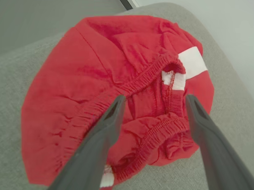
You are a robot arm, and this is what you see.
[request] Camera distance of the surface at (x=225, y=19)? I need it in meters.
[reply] around 0.350 m
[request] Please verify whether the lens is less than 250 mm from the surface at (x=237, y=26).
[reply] no
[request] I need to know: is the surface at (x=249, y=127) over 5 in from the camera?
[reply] yes
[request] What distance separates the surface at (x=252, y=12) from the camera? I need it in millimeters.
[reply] around 301 mm
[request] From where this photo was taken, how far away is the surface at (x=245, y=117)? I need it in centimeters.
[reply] around 27.6 cm
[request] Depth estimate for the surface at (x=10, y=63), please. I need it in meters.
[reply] around 0.176 m
